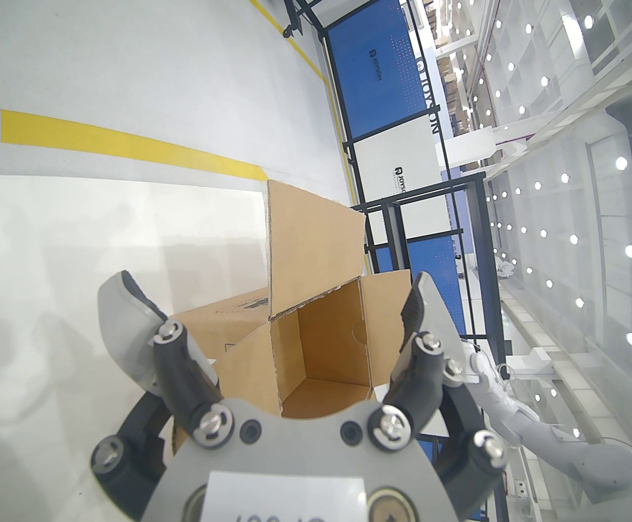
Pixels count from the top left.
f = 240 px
Pixel x=305, y=100 vs pixel x=181, y=77, which is nearer the lens?
pixel x=181, y=77
How far away does pixel x=319, y=207 sit from the point where this was shot? Answer in feet. Round it.
1
What is the depth value of pixel x=519, y=177? Answer in feet. Round it.
14
Compute the norm of the vector from pixel x=383, y=71 to pixel x=361, y=252. Answer in feet. Round it.
11
